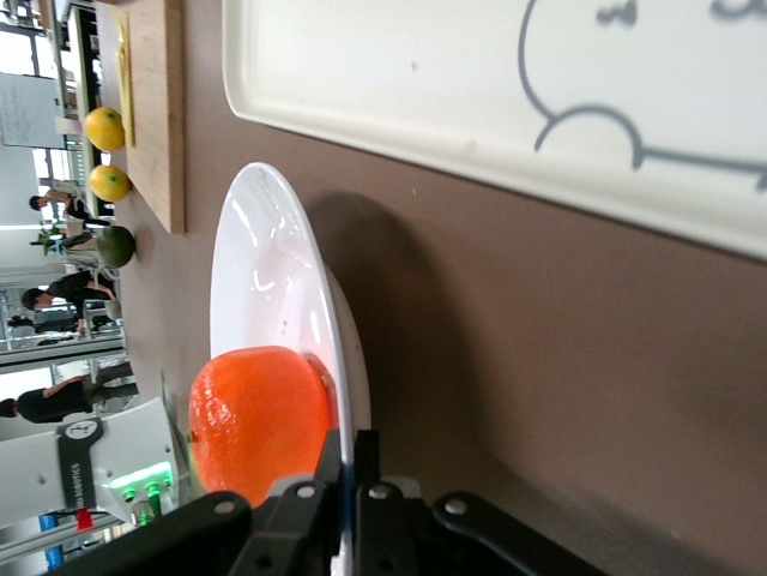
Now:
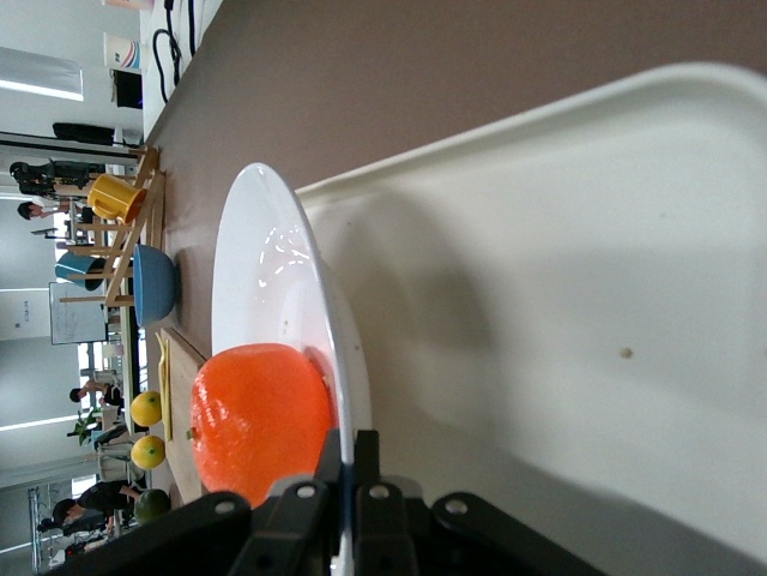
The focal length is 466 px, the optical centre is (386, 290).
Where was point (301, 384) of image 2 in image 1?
moved
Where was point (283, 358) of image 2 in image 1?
moved
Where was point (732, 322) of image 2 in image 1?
out of view
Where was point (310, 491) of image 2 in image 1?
on the gripper
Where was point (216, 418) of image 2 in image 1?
moved
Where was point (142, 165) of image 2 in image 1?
out of view
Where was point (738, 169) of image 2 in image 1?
out of view
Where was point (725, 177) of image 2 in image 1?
out of view
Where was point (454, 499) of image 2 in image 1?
on the gripper
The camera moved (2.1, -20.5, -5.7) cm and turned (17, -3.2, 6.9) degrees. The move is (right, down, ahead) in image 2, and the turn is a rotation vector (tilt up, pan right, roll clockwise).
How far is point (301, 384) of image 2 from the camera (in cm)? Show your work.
In image 1: it moved, so can't triangulate
Depth ≈ 20.3 cm
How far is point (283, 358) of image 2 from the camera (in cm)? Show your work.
In image 1: it moved, so can't triangulate
Depth ≈ 21.2 cm
